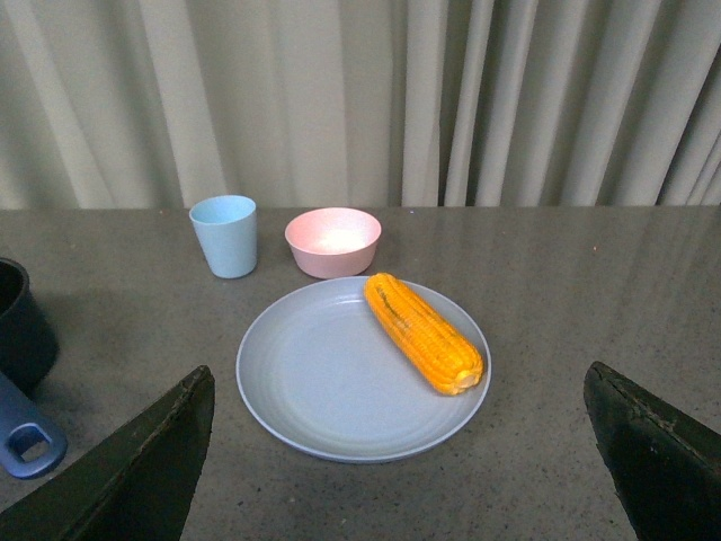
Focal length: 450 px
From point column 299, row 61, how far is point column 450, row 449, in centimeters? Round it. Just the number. 51
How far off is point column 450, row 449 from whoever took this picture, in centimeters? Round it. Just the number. 35
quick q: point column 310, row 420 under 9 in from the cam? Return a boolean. False
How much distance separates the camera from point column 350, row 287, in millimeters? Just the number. 494
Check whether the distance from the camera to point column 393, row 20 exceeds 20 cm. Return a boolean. True
